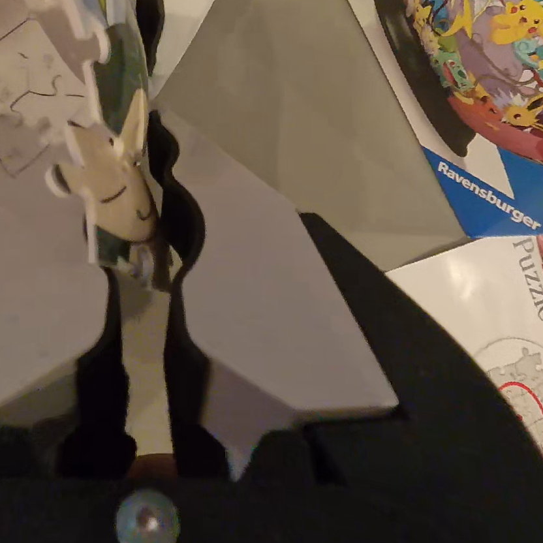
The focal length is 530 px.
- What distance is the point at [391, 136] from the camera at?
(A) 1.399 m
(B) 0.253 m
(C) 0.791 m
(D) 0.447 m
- (B)
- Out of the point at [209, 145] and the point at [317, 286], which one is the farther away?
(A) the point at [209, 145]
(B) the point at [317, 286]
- (A)
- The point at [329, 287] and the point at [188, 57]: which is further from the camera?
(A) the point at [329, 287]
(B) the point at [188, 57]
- (B)
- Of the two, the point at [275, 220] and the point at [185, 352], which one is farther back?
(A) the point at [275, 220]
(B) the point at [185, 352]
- (A)
